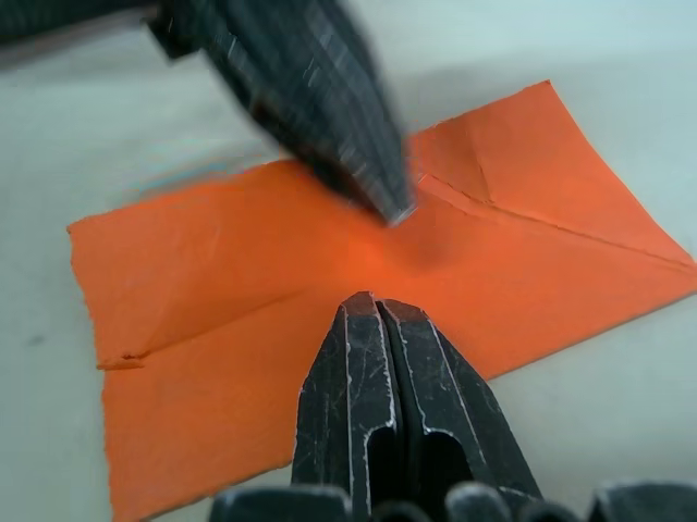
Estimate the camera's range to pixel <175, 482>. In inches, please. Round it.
3 in
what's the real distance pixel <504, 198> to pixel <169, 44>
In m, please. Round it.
0.10 m
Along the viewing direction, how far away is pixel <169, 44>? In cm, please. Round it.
11 cm
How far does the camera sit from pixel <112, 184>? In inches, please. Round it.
5 in
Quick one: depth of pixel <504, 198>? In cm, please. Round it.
12 cm
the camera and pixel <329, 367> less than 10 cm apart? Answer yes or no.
yes
